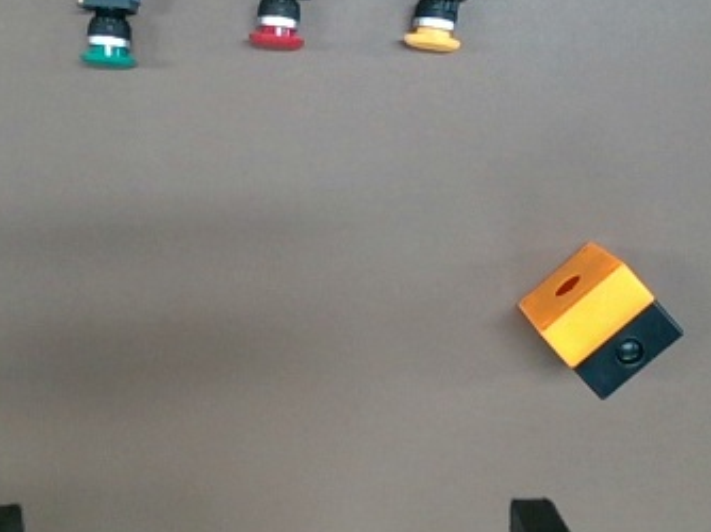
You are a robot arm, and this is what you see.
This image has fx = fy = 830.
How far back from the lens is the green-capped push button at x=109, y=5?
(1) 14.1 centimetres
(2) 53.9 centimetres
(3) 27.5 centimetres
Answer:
(2)
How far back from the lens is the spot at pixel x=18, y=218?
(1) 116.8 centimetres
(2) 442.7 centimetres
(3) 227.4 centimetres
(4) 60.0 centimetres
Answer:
(4)
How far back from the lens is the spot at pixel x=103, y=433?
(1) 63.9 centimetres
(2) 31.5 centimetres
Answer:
(1)
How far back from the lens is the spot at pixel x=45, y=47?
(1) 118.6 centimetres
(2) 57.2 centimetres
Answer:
(2)
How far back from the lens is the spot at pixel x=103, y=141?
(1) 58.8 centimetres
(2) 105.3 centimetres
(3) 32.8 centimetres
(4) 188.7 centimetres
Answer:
(1)
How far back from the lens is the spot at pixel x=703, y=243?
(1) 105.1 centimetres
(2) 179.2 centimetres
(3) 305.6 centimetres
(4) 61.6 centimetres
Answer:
(4)
